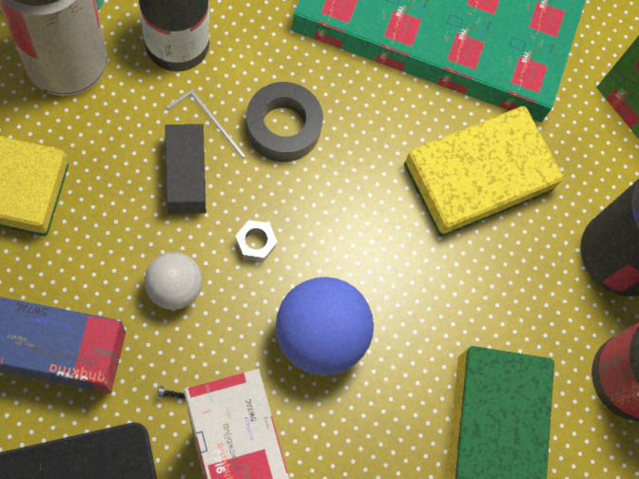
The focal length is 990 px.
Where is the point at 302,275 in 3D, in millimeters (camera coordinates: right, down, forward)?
(-12, 26, 717)

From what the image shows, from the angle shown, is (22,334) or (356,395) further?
(356,395)

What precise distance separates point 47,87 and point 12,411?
9.26 inches

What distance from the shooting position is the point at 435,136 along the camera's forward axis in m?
0.760

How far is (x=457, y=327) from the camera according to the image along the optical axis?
2.350ft

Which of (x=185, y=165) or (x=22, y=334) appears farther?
(x=185, y=165)

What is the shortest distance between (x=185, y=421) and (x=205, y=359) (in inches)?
1.76

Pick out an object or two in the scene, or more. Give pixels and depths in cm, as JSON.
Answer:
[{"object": "box", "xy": [184, 168], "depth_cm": 70.5}, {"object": "ball", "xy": [173, 280], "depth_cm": 66.6}, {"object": "sponge", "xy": [482, 170], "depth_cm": 72.7}]

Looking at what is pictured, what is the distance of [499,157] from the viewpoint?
2.400 feet

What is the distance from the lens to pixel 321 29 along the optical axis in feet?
2.489

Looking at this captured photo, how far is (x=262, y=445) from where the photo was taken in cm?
49.7

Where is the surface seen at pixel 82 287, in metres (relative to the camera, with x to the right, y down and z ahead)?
(-0.168, 0.034, 0.698)

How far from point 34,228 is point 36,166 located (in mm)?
43

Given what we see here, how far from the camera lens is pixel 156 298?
673mm

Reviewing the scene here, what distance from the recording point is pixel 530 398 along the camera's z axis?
2.199 feet

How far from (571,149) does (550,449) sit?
23.1 centimetres

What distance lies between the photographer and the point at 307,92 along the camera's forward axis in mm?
740
